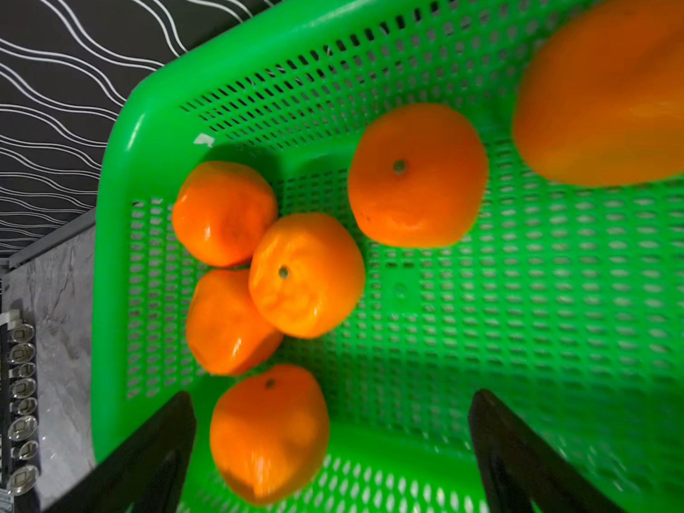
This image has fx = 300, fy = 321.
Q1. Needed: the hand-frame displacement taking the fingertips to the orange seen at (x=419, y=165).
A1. 38 mm to the right, 52 mm up, 79 mm forward

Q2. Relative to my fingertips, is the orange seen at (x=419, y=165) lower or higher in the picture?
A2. higher

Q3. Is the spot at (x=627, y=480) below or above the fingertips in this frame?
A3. below

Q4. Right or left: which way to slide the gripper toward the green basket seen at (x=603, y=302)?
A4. right

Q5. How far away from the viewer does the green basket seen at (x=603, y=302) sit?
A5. about 154 mm

